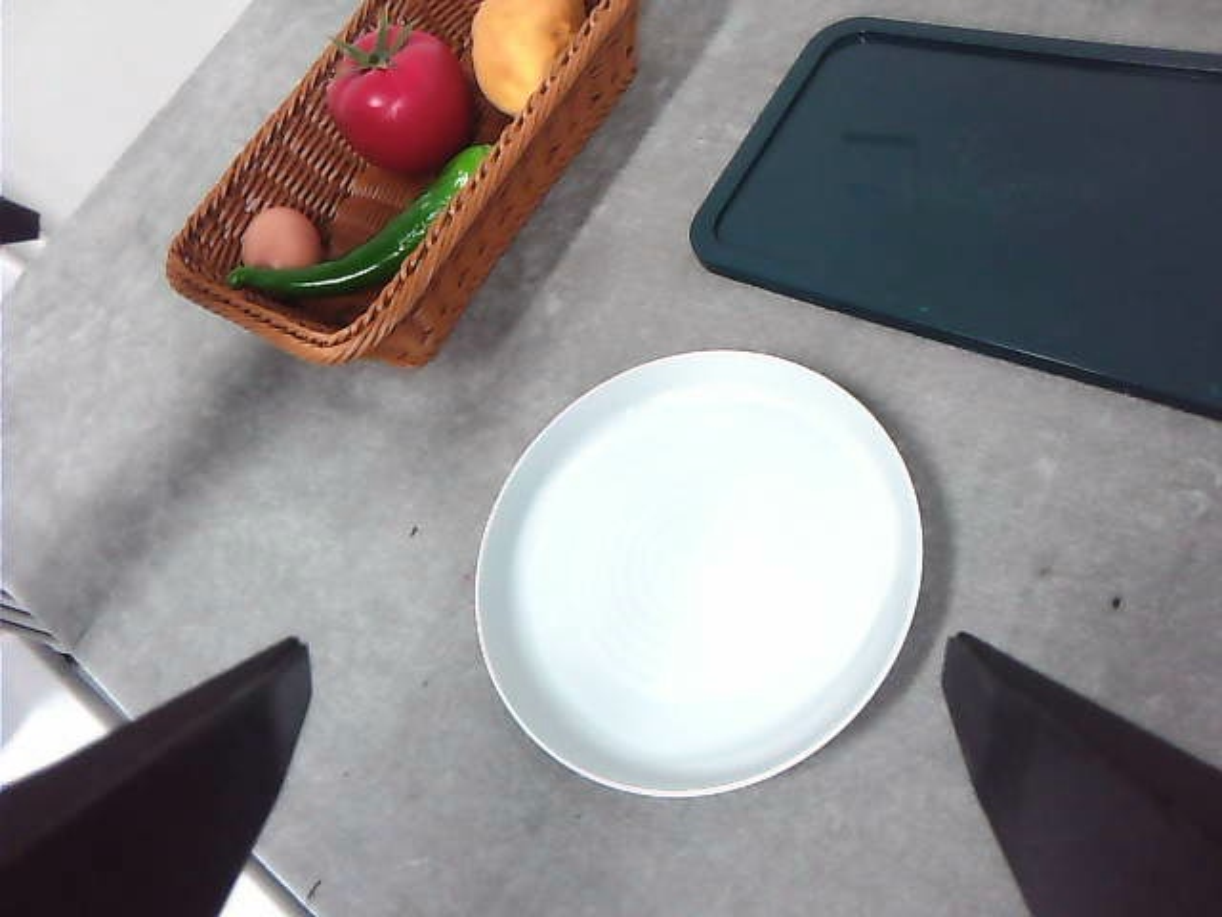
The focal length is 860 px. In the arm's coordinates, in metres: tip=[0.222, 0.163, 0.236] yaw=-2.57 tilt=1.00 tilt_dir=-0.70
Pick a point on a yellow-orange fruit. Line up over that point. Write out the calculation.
Yellow-orange fruit: pixel (520, 39)
Going straight down, the gripper lands at: (887, 858)
Gap right in the image ≈ -0.116 m
Gap up in the image ≈ 0.393 m
Image right, in the arm's axes = (cos(yaw), sin(yaw)) = (cos(-2.57), sin(-2.57)) = (-0.841, -0.541)
Image up, in the arm's axes = (-sin(yaw), cos(yaw)) = (0.541, -0.841)
Move = gap right × image right + gap up × image up = -0.116 × (-0.841, -0.541) + 0.393 × (0.541, -0.841) = (0.310, -0.268) m
Target = tip + move = (0.222, 0.163) + (0.310, -0.268) = (0.532, -0.105) m
Length of the move = √(0.310² + (-0.268)²) = 0.410 m
Lined up before the move (within 0.02 m)? 0.410 ≥ 0.02, so no
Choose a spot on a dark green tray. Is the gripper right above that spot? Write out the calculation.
Dark green tray: pixel (993, 191)
Going straight down, the gripper lands at: (887, 858)
Gap right in the image ≈ 0.090 m
Gap up in the image ≈ 0.263 m
Image right, in the arm's axes = (cos(yaw), sin(yaw)) = (cos(-2.57), sin(-2.57)) = (-0.841, -0.541)
Image up, in the arm's axes = (-sin(yaw), cos(yaw)) = (0.541, -0.841)
Move = gap right × image right + gap up × image up = 0.090 × (-0.841, -0.541) + 0.263 × (0.541, -0.841) = (0.067, -0.270) m
Target = tip + move = (0.222, 0.163) + (0.067, -0.270) = (0.289, -0.107) m
Length of the move = √(0.067² + (-0.270)²) = 0.278 m
Lined up (within 0.02 m)? 0.278 ≥ 0.02, so no
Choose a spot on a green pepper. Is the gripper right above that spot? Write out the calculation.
Green pepper: pixel (365, 251)
Going straight down, the gripper lands at: (887, 858)
Gap right in the image ≈ -0.217 m
Gap up in the image ≈ 0.299 m
Image right, in the arm's axes = (cos(yaw), sin(yaw)) = (cos(-2.57), sin(-2.57)) = (-0.841, -0.541)
Image up, in the arm's axes = (-sin(yaw), cos(yaw)) = (0.541, -0.841)
Move = gap right × image right + gap up × image up = -0.217 × (-0.841, -0.541) + 0.299 × (0.541, -0.841) = (0.344, -0.134) m
Target = tip + move = (0.222, 0.163) + (0.344, -0.134) = (0.566, 0.029) m
Length of the move = √(0.344² + (-0.134)²) = 0.369 m
Lined up (within 0.02 m)? 0.369 ≥ 0.02, so no
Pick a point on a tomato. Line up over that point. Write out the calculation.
Tomato: pixel (403, 100)
Going straight down, the gripper lands at: (887, 858)
Gap right in the image ≈ -0.188 m
Gap up in the image ≈ 0.380 m
Image right, in the arm's axes = (cos(yaw), sin(yaw)) = (cos(-2.57), sin(-2.57)) = (-0.841, -0.541)
Image up, in the arm's axes = (-sin(yaw), cos(yaw)) = (0.541, -0.841)
Move = gap right × image right + gap up × image up = -0.188 × (-0.841, -0.541) + 0.380 × (0.541, -0.841) = (0.364, -0.218) m
Target = tip + move = (0.222, 0.163) + (0.364, -0.218) = (0.586, -0.055) m
Length of the move = √(0.364² + (-0.218)²) = 0.424 m
Lined up before the move (within 0.02 m)? 0.424 ≥ 0.02, so no
